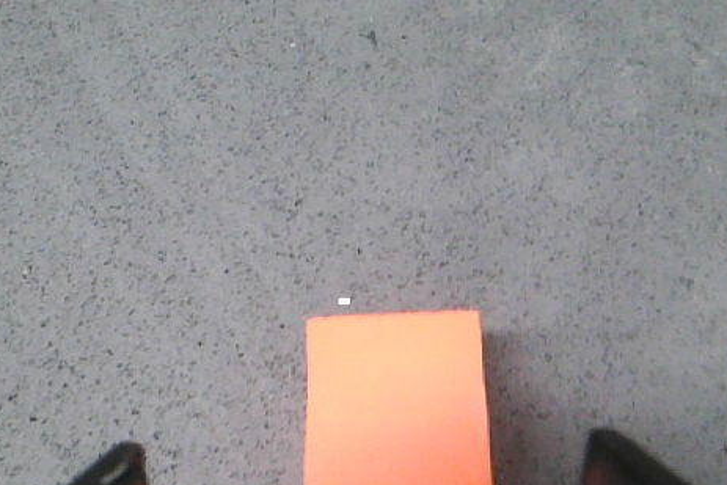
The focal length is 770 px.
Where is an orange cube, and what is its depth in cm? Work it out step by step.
Location: (396, 435)
Edges: (307, 428), (487, 421)
Size in the image = √((487 - 307)² + (428 - 421)²) = 180 px
Actual size ≈ 5.8 cm
Distance = focal length · actual size / size in the image = 770 · 5.8 / 180 = 24.8 cm
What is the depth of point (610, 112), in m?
0.386
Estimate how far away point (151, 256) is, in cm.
35.6
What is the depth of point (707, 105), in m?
0.386
